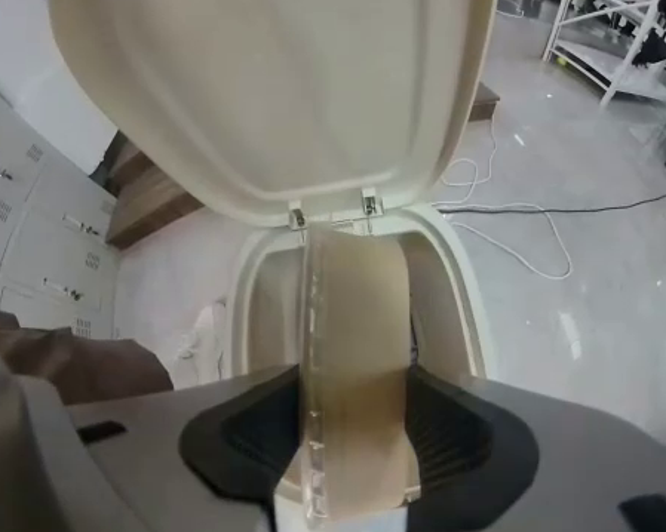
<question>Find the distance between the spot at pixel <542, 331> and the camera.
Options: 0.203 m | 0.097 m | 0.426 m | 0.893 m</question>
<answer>0.426 m</answer>
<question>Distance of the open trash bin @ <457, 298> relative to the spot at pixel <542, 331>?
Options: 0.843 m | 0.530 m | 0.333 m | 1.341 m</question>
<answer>0.530 m</answer>
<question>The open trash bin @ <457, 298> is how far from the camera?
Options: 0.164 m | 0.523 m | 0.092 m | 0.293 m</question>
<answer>0.164 m</answer>
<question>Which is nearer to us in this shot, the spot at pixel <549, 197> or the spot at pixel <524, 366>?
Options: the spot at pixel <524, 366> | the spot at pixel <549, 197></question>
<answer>the spot at pixel <524, 366></answer>
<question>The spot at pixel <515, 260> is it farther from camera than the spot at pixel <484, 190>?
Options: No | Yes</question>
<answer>No</answer>
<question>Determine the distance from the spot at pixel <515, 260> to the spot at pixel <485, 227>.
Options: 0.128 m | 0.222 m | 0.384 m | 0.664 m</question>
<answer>0.128 m</answer>
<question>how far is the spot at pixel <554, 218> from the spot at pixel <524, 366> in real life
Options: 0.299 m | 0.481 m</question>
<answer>0.481 m</answer>
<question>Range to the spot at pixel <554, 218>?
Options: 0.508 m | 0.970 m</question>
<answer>0.508 m</answer>
